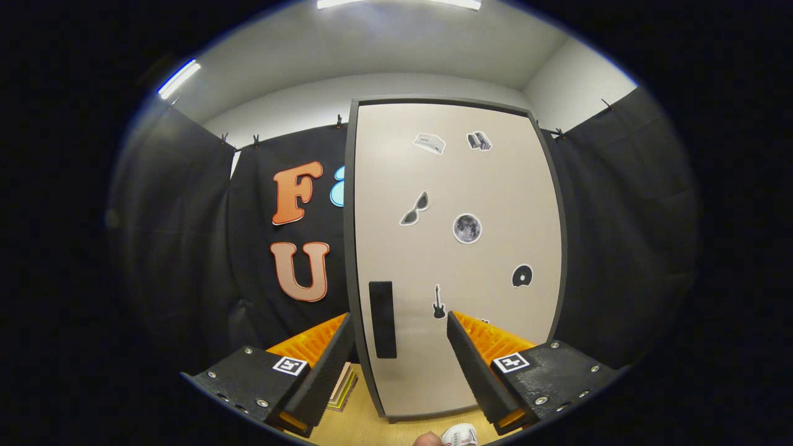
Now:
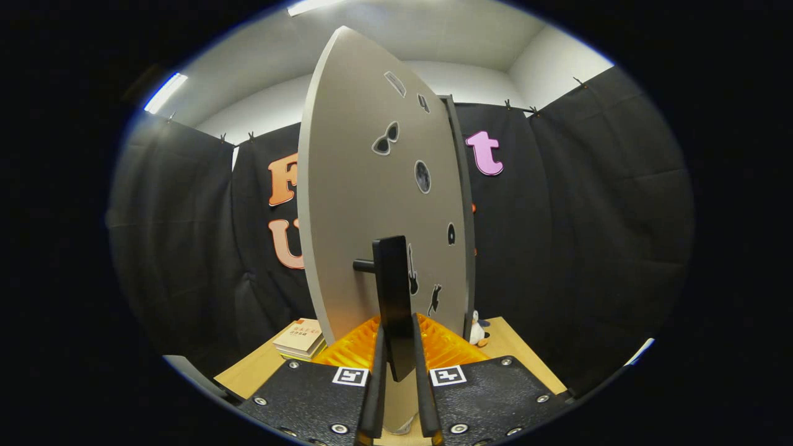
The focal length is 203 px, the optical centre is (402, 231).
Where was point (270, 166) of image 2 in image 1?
[276, 176]
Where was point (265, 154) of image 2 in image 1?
[271, 162]
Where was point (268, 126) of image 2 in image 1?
[274, 131]
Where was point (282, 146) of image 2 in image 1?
[292, 155]
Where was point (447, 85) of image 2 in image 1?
hidden
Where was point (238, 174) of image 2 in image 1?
[238, 183]
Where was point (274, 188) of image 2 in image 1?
[280, 204]
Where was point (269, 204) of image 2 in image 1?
[272, 222]
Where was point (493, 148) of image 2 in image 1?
hidden
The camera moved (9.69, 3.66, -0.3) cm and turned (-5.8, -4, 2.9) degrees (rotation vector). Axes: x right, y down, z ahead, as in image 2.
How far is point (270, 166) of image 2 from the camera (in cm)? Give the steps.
In image 1: (276, 176)
Lens distortion: too large to triangulate
Estimated depth ≈ 86.8 cm
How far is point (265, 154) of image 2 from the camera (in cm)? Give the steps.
In image 1: (271, 162)
Lens distortion: too large to triangulate
Estimated depth ≈ 87.7 cm
